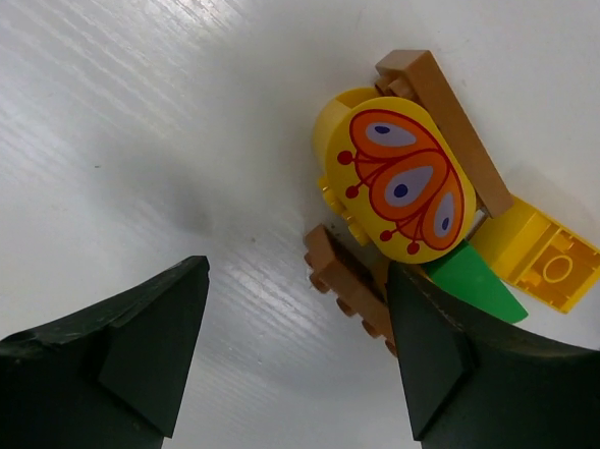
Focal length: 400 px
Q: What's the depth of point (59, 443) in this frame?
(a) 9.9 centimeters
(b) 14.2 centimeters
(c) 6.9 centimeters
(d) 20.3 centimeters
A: (c)
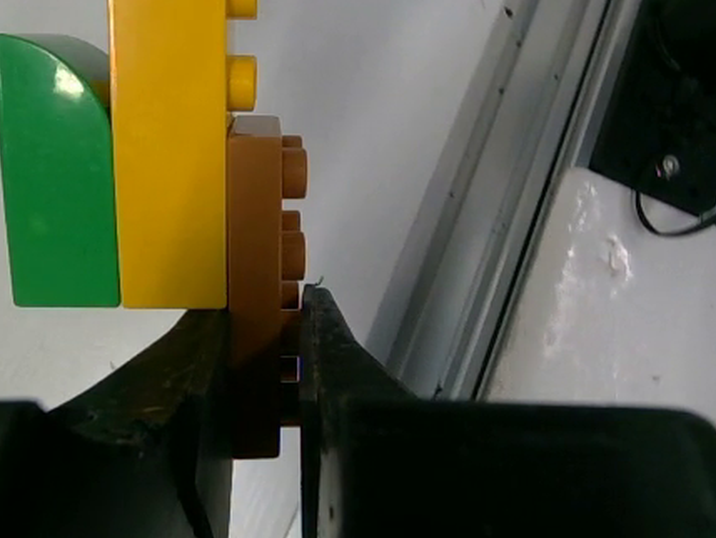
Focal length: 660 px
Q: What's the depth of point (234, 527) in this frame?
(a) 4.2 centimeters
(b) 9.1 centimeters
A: (b)
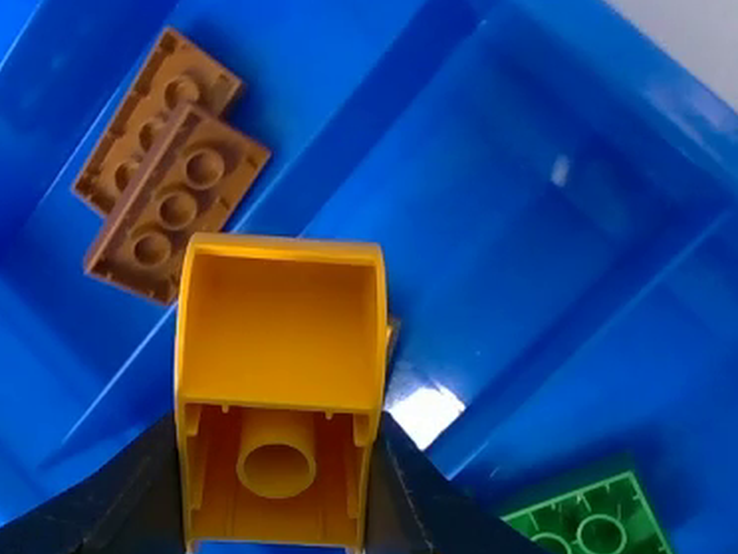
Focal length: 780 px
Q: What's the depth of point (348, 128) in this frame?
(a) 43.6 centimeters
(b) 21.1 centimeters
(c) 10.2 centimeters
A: (b)
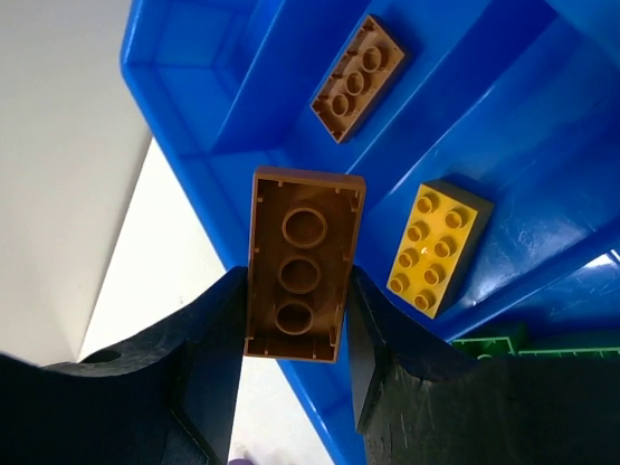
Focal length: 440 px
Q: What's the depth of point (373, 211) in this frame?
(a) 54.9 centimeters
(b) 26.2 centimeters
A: (b)
